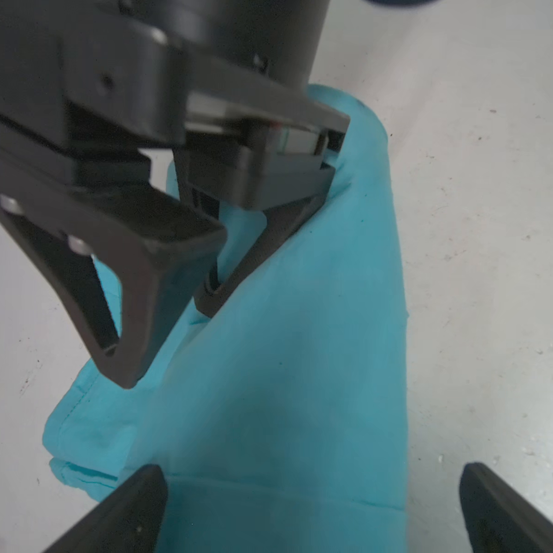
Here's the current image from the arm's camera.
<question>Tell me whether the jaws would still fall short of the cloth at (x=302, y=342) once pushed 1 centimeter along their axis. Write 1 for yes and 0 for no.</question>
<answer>1</answer>
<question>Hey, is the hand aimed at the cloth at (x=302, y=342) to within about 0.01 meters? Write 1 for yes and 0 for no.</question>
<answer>0</answer>
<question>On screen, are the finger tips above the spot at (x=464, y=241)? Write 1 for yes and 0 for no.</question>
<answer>0</answer>
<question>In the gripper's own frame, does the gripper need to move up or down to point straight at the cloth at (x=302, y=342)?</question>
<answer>up</answer>
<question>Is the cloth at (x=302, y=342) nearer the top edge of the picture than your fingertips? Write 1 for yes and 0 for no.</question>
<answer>1</answer>
